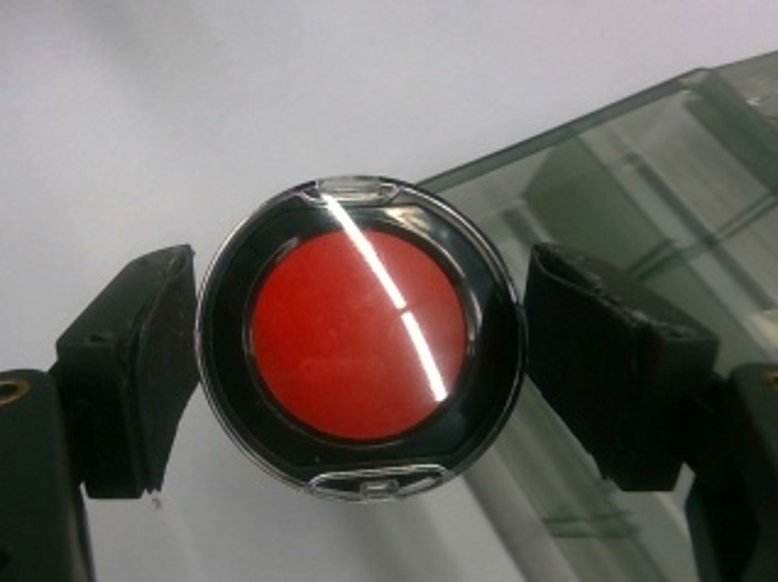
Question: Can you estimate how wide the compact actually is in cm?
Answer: 5.4

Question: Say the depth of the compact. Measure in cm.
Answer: 8.8

